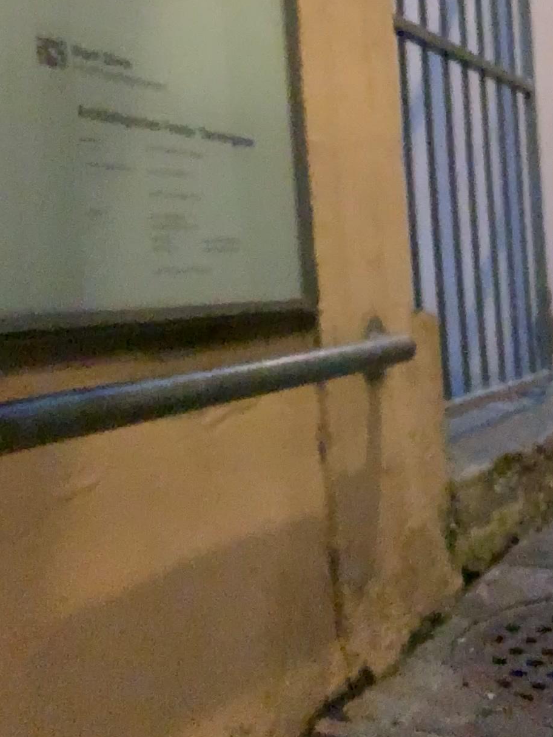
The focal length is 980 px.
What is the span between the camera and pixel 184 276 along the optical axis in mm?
1117

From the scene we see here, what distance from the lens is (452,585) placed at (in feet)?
5.69

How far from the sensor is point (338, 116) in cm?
143

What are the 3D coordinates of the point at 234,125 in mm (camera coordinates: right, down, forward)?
(-53, -303, 1206)

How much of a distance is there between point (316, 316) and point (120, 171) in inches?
17.3

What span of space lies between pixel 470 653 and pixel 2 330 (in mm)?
963

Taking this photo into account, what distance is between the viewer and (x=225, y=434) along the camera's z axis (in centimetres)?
119

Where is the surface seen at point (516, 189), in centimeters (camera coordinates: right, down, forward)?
(63, -47, 256)

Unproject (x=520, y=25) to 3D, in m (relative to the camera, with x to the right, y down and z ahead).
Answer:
(0.72, -1.01, 2.83)

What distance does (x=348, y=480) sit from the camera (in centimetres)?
140

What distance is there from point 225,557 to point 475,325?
1406 mm

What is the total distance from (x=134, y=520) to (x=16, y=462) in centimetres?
18

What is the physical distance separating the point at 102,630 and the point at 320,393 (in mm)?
497

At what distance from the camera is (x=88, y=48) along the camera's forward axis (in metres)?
0.98

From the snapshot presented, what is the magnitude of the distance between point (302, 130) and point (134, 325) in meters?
0.45

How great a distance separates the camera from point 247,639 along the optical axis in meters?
1.21

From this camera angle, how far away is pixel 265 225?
1266 mm

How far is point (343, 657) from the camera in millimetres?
1401
